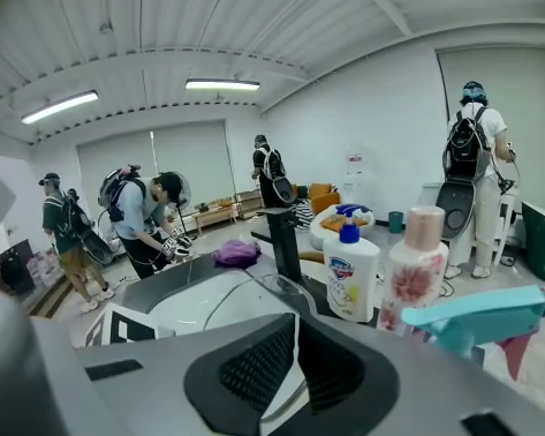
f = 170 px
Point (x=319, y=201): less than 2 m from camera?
no
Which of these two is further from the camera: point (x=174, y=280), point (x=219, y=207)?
It would be point (x=219, y=207).
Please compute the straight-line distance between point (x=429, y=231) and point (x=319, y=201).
roughly 2.93 m
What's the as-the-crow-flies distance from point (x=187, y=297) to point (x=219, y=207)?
Approximately 3.93 m.
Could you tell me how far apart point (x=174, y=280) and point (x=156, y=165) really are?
Approximately 4.05 m.
